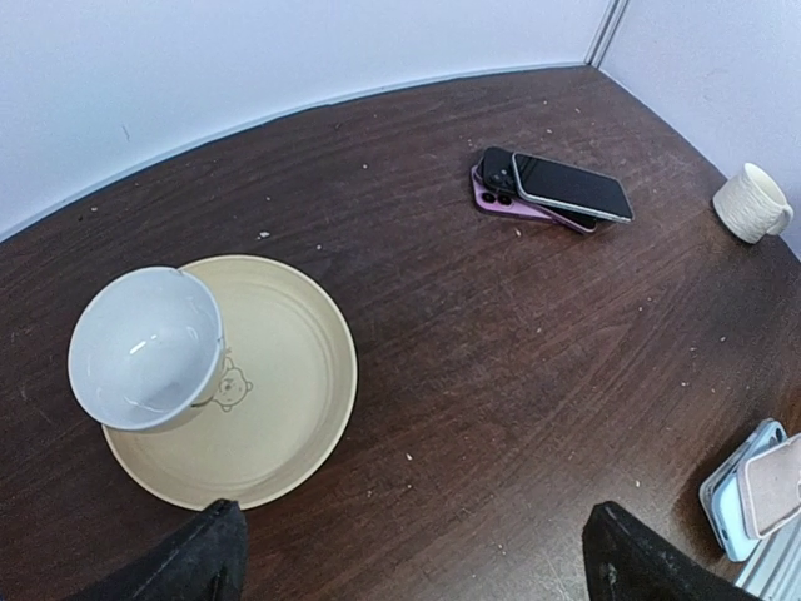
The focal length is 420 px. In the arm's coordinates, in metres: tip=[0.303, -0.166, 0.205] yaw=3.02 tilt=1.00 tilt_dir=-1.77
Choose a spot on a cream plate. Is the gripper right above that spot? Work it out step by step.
Cream plate: pixel (273, 420)
Where the gripper would land: (377, 545)
Offset right in the image ≈ -0.080 m
Offset up in the image ≈ 0.083 m
Image right, in the arm's axes = (cos(yaw), sin(yaw)) = (cos(3.02), sin(3.02)) = (-0.993, 0.121)
Image up, in the arm's axes = (-sin(yaw), cos(yaw)) = (-0.121, -0.993)
Move = offset right × image right + offset up × image up = -0.080 × (-0.993, 0.121) + 0.083 × (-0.121, -0.993) = (0.069, -0.092) m
Goal = tip + move = (0.303, -0.166) + (0.069, -0.092) = (0.372, -0.258) m
Length of the move = √(0.069² + (-0.092)²) = 0.115 m
Lined up (within 0.02 m)? 0.115 ≥ 0.02, so no
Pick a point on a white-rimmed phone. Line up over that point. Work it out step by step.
White-rimmed phone: pixel (546, 182)
Where the gripper would land: (377, 545)
Offset right in the image ≈ 0.157 m
Offset up in the image ≈ 0.338 m
Image right, in the arm's axes = (cos(yaw), sin(yaw)) = (cos(3.02), sin(3.02)) = (-0.993, 0.121)
Image up, in the arm's axes = (-sin(yaw), cos(yaw)) = (-0.121, -0.993)
Move = offset right × image right + offset up × image up = 0.157 × (-0.993, 0.121) + 0.338 × (-0.121, -0.993) = (-0.197, -0.317) m
Goal = tip + move = (0.303, -0.166) + (-0.197, -0.317) = (0.106, -0.483) m
Length of the move = √((-0.197)² + (-0.317)²) = 0.373 m
Already lined up (within 0.02 m)? 0.373 ≥ 0.02, so no
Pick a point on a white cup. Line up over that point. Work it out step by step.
White cup: pixel (145, 357)
Where the gripper would land: (377, 545)
Offset right in the image ≈ -0.182 m
Offset up in the image ≈ 0.110 m
Image right, in the arm's axes = (cos(yaw), sin(yaw)) = (cos(3.02), sin(3.02)) = (-0.993, 0.121)
Image up, in the arm's axes = (-sin(yaw), cos(yaw)) = (-0.121, -0.993)
Move = offset right × image right + offset up × image up = -0.182 × (-0.993, 0.121) + 0.110 × (-0.121, -0.993) = (0.167, -0.131) m
Goal = tip + move = (0.303, -0.166) + (0.167, -0.131) = (0.470, -0.297) m
Length of the move = √(0.167² + (-0.131)²) = 0.212 m
Already lined up (within 0.02 m)? 0.212 ≥ 0.02, so no
